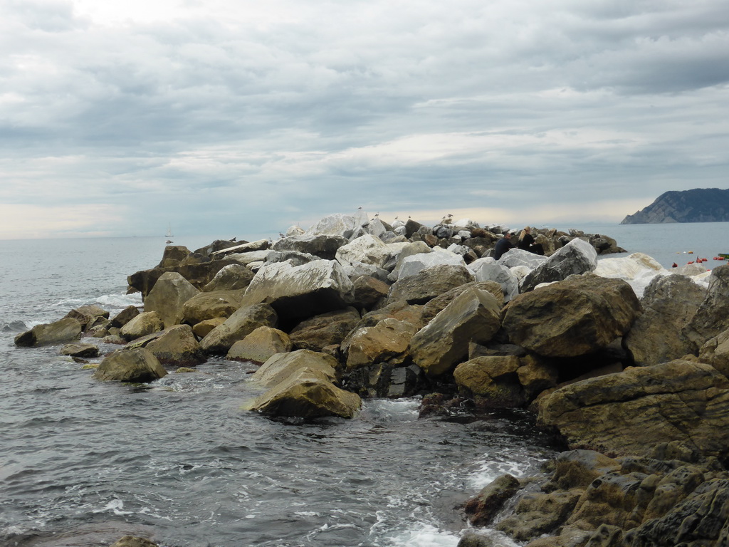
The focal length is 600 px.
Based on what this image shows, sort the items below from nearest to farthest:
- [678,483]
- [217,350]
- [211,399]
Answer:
[678,483] → [211,399] → [217,350]

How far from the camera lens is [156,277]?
28688 mm

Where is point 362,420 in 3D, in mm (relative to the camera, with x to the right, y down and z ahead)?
(-51, 3004, 12273)

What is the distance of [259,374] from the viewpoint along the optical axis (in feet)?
50.3

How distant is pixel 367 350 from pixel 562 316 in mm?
4766

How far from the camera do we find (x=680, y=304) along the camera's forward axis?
12438 millimetres

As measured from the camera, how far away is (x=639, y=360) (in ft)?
39.2

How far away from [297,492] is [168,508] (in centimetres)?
186

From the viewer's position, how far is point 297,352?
1479 cm

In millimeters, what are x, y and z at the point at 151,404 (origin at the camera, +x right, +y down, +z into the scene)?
(-4961, 3040, 13977)

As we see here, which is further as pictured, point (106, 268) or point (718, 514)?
point (106, 268)

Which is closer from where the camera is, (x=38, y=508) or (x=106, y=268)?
(x=38, y=508)

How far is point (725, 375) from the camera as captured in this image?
9219 millimetres

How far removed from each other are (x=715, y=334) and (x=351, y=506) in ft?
24.4

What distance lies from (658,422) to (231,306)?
47.6 feet

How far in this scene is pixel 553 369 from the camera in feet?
40.9

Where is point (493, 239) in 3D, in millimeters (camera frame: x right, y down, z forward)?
(9112, -2398, 42594)

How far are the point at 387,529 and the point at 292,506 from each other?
1.53m

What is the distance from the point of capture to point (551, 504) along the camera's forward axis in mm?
7203

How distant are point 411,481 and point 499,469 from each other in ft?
4.67

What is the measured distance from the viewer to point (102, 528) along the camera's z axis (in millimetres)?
8023

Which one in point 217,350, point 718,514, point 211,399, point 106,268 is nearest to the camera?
point 718,514

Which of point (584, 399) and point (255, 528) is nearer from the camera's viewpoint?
point (255, 528)
